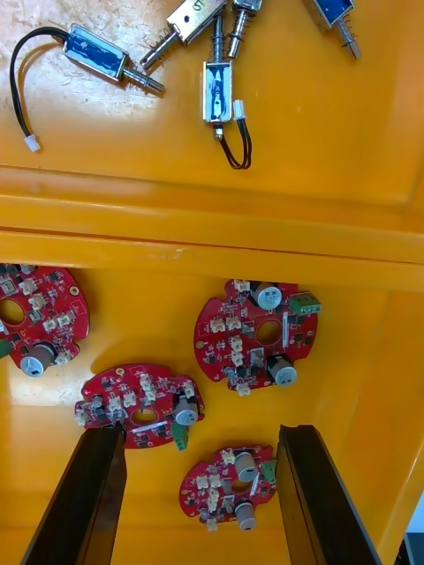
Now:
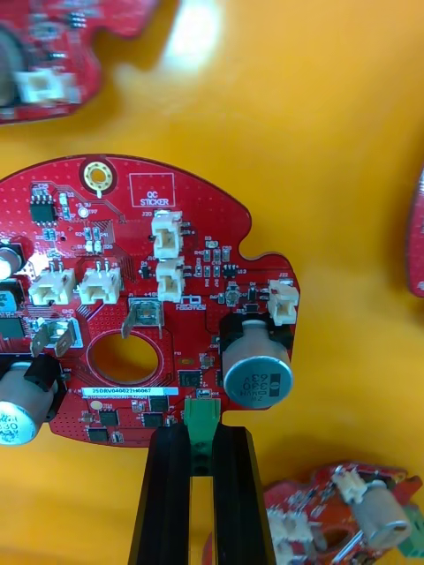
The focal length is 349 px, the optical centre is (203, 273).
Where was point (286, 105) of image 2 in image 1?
[145, 329]
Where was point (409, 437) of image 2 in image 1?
[259, 428]
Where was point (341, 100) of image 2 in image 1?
[163, 322]
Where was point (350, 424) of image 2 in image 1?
[227, 429]
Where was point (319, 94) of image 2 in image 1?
[155, 323]
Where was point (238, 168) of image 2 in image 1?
[136, 352]
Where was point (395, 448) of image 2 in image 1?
[255, 435]
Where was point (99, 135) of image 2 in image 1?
[83, 355]
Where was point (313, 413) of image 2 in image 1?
[208, 429]
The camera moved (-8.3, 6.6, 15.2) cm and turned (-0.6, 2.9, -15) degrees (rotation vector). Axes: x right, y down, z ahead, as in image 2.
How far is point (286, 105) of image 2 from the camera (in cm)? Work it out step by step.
Same point in image 1: (145, 329)
Lens distortion: small
Corrected for the turn = (145, 329) rotated by (0.6, -2.9, 15) degrees = (115, 306)
Parallax in y = 306 − 105 = 201 px
Pixels from centre = 306 − 273 = 33 px
Depth = (focal length × move down − pixels from centre × move ahead) / parallax = (349 × 6.6 − 33 × 15.2) / 201 = (2303.4 − 501.6) / 201 = 1801.8 / 201 = 9.0 cm
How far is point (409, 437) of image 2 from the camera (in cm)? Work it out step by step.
Same point in image 1: (259, 428)
Lens distortion: small
Corrected for the turn = (259, 428) rotated by (0.6, -2.9, 15) degrees = (200, 430)
Parallax in x = 200 − 409 = -209 px
Pixels from centre = 200 − 203 = -3 px
Depth = (focal length × move right − pixels from centre × move ahead) / parallax = (349 × (-8.3) − (-3) × 15.2) / (-209) = (-2896.7 − (-45.6)) / (-209) = -2851.1 / (-209) = 13.6 cm
